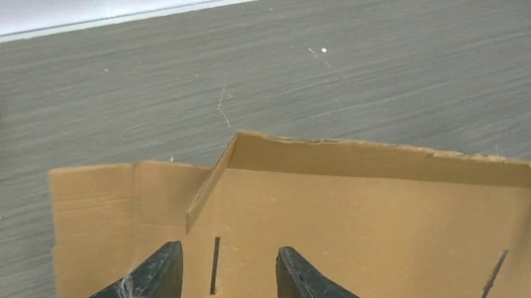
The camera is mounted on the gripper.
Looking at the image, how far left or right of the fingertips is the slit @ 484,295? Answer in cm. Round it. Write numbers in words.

Right twenty-four centimetres.

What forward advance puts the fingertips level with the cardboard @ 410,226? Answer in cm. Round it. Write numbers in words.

Eleven centimetres.

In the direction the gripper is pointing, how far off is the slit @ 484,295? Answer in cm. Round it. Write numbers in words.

Eight centimetres.

